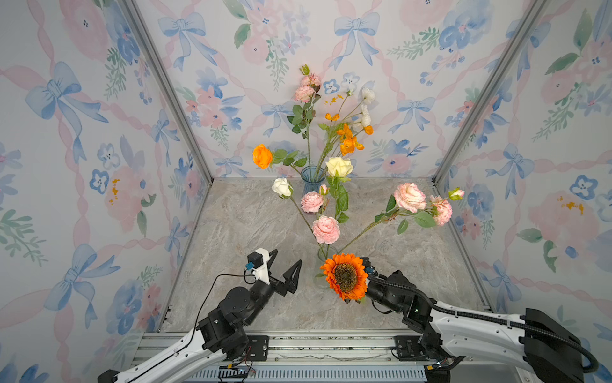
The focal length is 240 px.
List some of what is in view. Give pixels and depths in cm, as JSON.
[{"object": "orange poppy flower stem", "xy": [349, 143], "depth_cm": 83.4}, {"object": "large orange ranunculus stem", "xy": [263, 156], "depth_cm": 71.9}, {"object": "blue purple glass vase", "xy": [312, 176], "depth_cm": 99.2}, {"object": "pink rose flower stem", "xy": [302, 113], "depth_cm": 88.0}, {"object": "white flower stem", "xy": [360, 114], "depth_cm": 88.5}]
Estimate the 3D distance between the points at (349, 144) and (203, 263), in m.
0.725
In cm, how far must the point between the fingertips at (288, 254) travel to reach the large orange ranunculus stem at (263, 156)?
30.1
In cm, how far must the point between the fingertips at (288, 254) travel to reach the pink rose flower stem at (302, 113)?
51.5
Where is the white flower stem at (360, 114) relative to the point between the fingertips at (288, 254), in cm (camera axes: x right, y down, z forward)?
25.0, -48.1, 18.6
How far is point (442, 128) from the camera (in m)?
1.047
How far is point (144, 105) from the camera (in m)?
0.792
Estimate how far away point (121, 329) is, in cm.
69.2
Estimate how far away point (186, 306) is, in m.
0.836
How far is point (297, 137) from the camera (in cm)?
89.2
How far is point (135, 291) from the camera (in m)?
0.741
